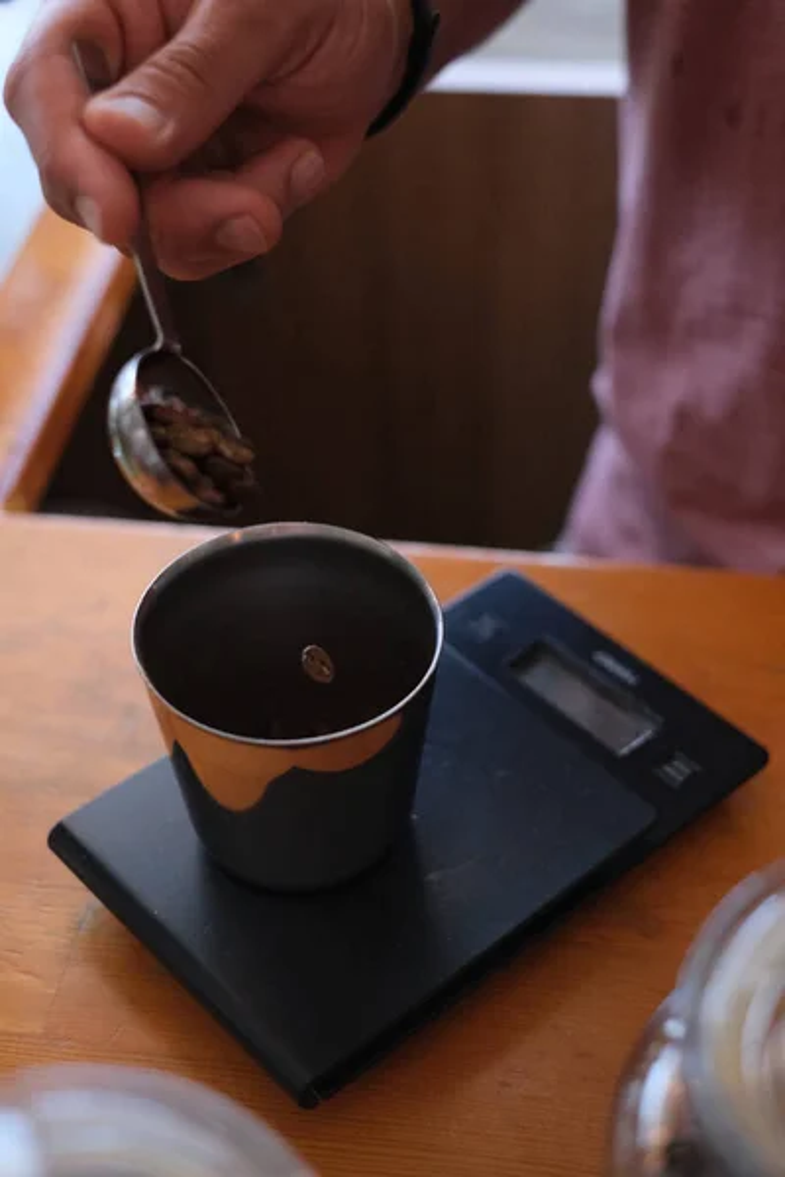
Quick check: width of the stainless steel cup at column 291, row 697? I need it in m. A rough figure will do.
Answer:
0.08 m
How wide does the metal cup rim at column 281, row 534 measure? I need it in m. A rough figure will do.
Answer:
0.08 m
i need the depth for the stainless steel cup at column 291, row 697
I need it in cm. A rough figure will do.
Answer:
59 cm
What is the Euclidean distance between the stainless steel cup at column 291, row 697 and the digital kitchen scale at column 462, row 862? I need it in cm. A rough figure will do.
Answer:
7 cm
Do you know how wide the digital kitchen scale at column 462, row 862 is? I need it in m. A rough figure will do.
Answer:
0.10 m
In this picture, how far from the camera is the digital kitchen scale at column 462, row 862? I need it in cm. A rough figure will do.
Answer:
57 cm
